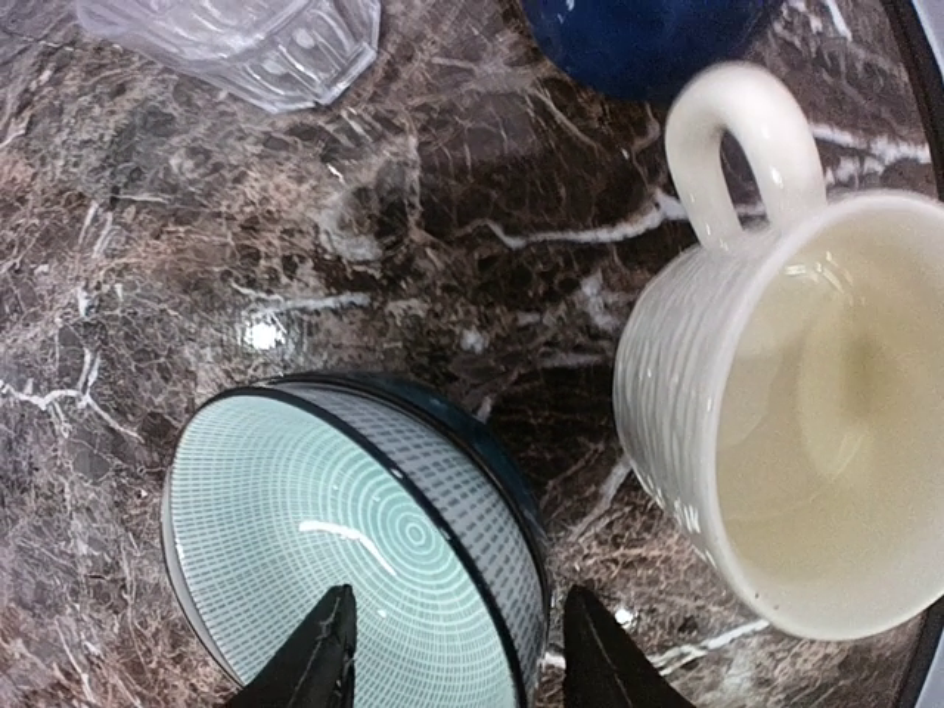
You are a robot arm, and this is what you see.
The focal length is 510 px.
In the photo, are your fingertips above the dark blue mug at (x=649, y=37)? Nope.
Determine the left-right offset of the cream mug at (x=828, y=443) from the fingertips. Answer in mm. About 127 mm to the right, I think.
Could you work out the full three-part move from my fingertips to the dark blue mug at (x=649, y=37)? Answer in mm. About 49 mm to the right, 115 mm up and 69 mm forward.
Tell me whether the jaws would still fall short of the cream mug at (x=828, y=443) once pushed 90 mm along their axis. Nope
